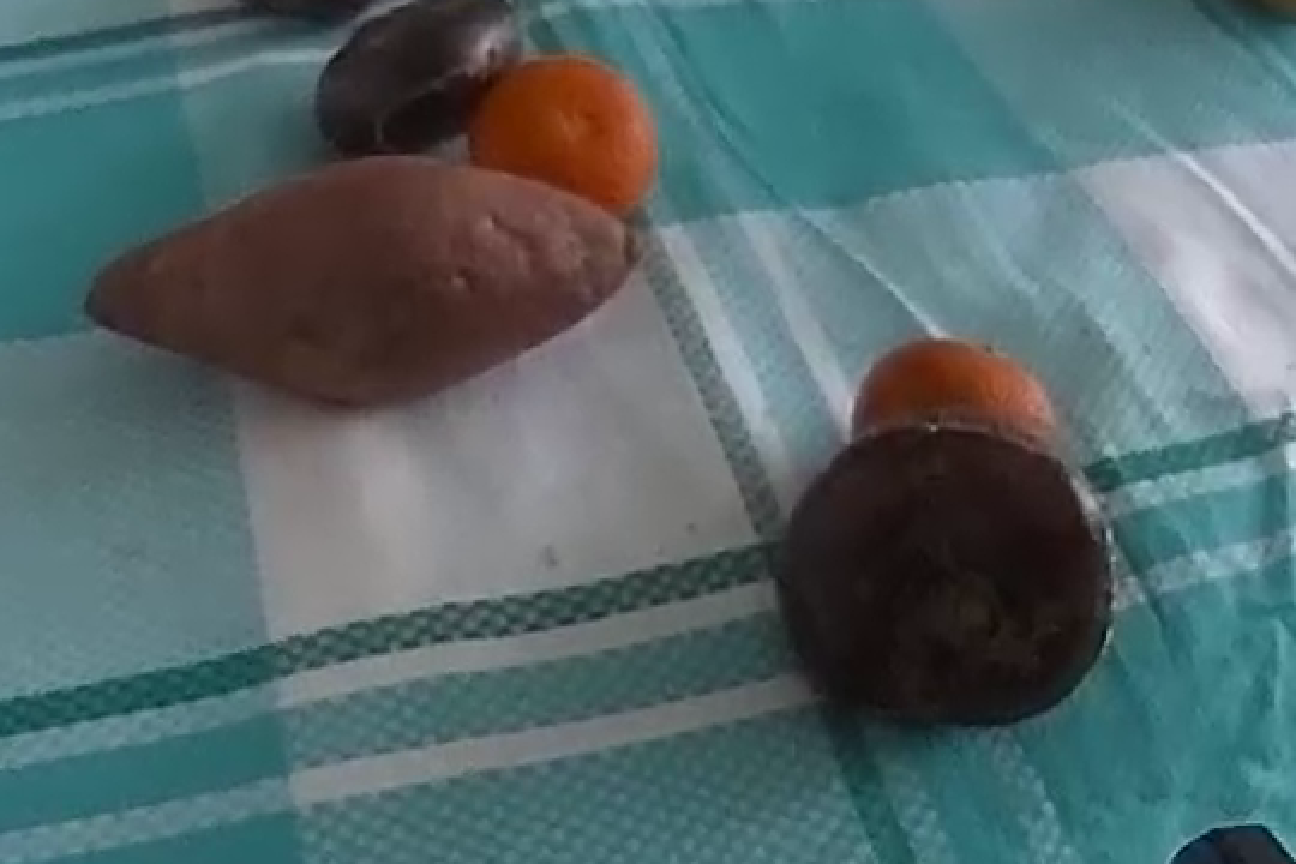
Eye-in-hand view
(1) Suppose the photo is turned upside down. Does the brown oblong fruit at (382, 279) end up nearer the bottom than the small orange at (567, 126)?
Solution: No.
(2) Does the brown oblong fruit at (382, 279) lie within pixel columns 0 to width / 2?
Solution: Yes.
